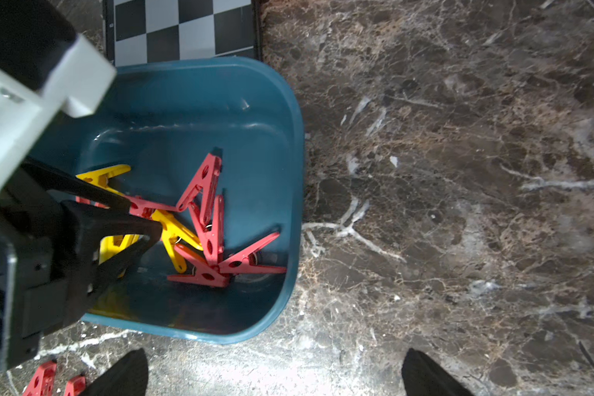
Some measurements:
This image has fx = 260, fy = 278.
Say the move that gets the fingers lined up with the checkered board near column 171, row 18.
8.8 centimetres to the left / 12.8 centimetres up
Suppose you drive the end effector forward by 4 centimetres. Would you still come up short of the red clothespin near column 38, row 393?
yes
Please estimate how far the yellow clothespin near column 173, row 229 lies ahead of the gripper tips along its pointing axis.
13.2 centimetres
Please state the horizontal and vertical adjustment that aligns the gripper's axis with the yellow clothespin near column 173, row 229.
8.8 centimetres to the left / 2.4 centimetres down
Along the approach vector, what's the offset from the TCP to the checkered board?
20.0 centimetres
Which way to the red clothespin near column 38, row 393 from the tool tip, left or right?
left
